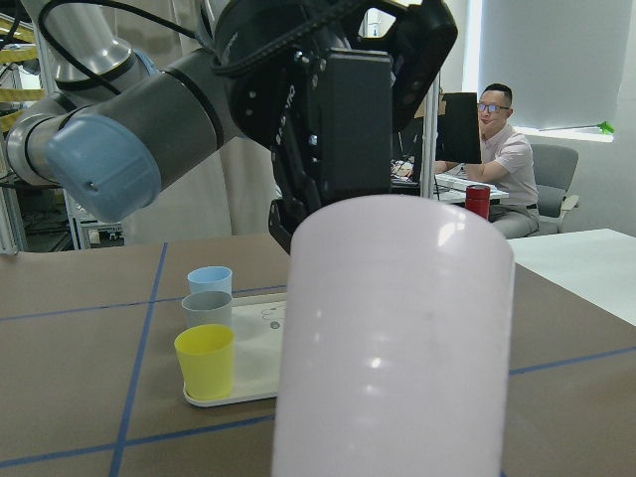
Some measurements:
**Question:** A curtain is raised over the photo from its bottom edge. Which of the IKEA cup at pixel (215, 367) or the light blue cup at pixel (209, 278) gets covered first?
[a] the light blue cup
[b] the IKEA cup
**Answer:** [b] the IKEA cup

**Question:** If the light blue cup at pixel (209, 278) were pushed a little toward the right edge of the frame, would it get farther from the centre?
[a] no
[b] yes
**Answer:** [a] no

